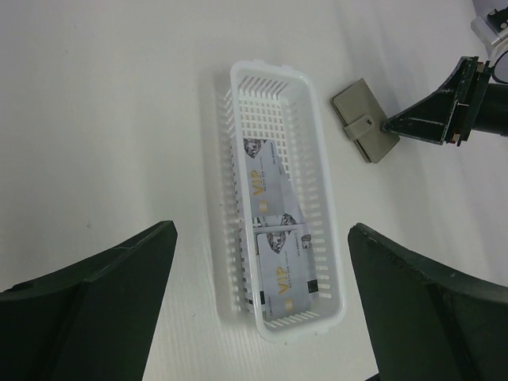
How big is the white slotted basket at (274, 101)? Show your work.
Actual span ≈ 27.7 cm
Edge pixels: (261, 61), (297, 339)
Apparent span = √((297 - 261)² + (339 - 61)²) = 280 px
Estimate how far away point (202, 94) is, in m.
0.330
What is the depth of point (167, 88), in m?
0.312
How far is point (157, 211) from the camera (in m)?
0.284
